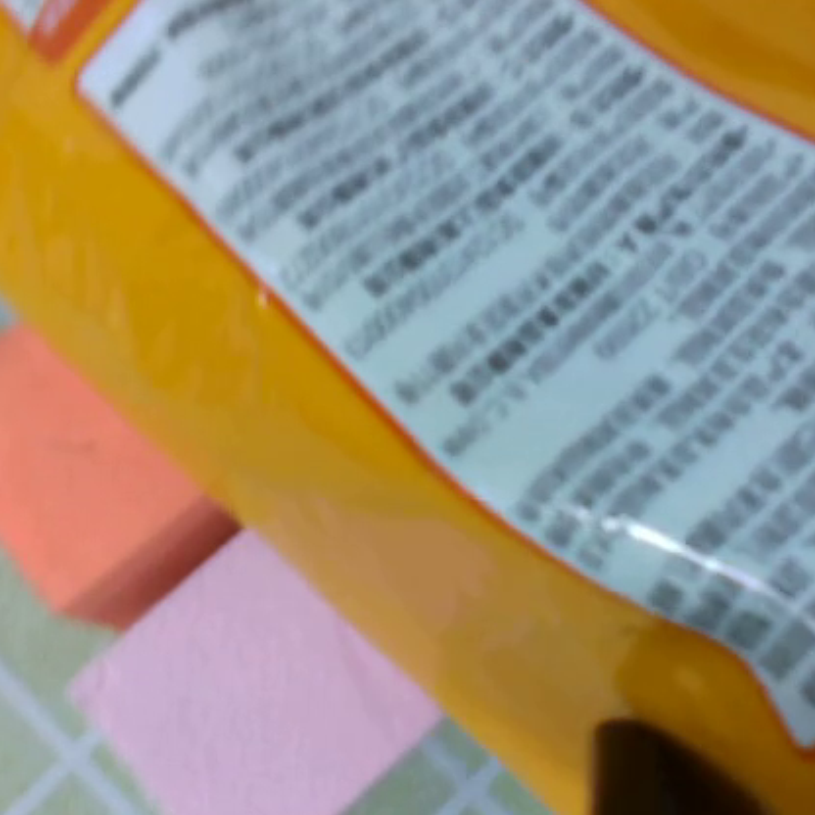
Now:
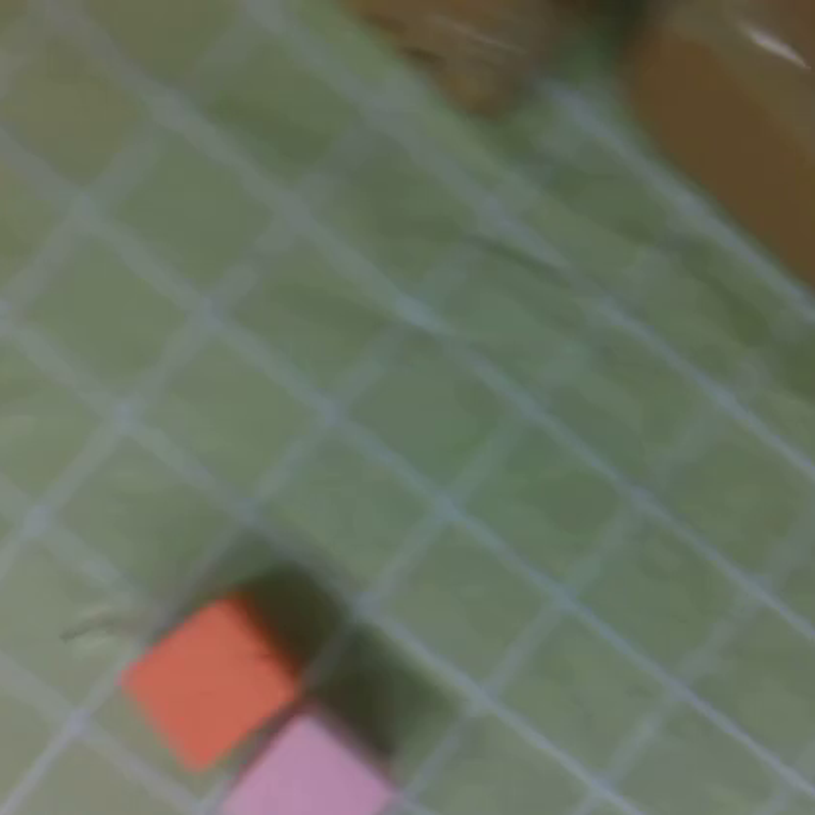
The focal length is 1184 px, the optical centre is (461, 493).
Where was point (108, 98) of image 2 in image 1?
out of view
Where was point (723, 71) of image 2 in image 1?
out of view
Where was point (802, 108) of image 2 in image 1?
out of view
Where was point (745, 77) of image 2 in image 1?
out of view
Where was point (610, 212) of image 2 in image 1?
out of view
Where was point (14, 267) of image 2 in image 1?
out of view
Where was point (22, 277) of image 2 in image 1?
out of view
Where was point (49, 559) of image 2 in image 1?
out of view
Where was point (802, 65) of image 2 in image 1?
out of view
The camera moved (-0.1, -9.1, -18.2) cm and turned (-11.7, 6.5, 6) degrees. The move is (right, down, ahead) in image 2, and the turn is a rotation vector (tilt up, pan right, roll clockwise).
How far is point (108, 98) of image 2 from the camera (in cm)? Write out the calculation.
Same point in image 1: out of view, so can't triangulate
Depth by eye ≈ 35.5 cm
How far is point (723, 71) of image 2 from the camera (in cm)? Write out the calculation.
Same point in image 1: out of view, so can't triangulate
Depth by eye ≈ 28.1 cm
